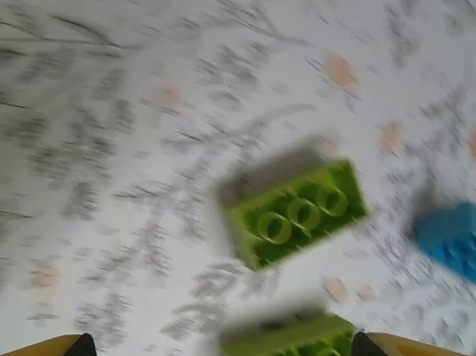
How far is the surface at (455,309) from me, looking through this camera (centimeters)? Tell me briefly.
Approximately 26.0cm.
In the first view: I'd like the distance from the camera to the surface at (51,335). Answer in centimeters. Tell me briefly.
Roughly 18.0cm.
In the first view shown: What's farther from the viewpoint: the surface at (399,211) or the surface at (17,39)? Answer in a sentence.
The surface at (399,211) is the farther one.
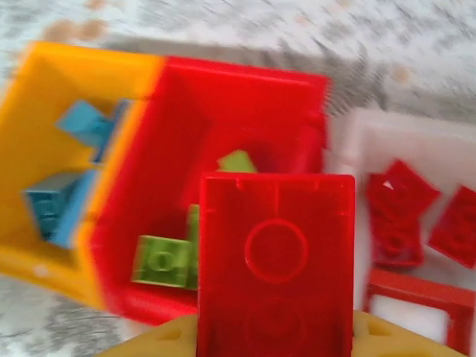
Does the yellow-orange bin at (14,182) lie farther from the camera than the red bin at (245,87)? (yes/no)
Yes
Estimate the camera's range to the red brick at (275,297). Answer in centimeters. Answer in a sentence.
The depth is 6.9cm.
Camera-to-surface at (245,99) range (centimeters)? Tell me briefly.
Maybe 27.4cm.
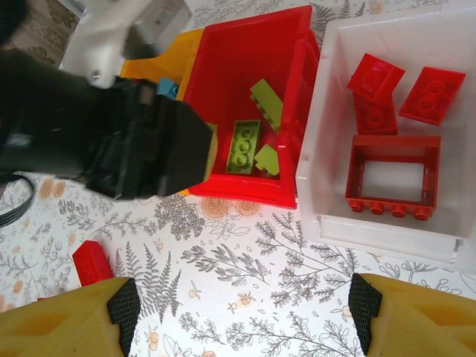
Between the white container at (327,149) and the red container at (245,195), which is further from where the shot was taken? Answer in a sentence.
The farther one is the red container.
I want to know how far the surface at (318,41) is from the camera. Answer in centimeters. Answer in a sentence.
It's roughly 34.1cm from the lens.
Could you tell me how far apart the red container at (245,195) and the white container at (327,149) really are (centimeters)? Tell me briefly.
8.8cm or so.
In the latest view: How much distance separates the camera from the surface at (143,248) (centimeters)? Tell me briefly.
About 36.5cm from the camera.
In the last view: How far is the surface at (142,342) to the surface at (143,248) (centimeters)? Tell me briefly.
Roughly 10.6cm.
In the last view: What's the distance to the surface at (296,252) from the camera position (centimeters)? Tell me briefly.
About 27.7cm.
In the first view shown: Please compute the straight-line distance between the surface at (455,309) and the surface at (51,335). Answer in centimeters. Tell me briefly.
approx 22.8cm
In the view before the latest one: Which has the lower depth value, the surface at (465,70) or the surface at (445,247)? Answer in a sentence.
The surface at (445,247) is nearer the lens.
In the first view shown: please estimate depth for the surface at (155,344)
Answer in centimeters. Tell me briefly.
19.6cm or so.
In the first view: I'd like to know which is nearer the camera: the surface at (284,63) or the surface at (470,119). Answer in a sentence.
The surface at (284,63) is the nearer one.
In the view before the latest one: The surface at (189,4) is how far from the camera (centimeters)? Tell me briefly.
Close to 39.6cm.
